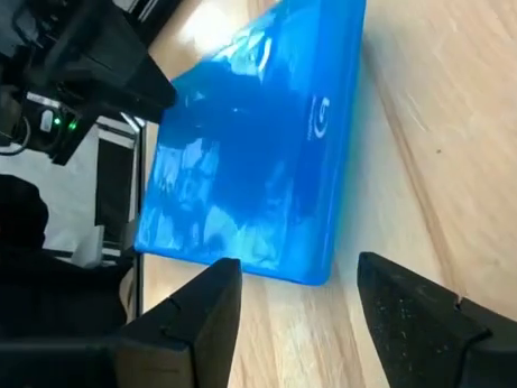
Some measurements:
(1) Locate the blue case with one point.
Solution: [254, 168]
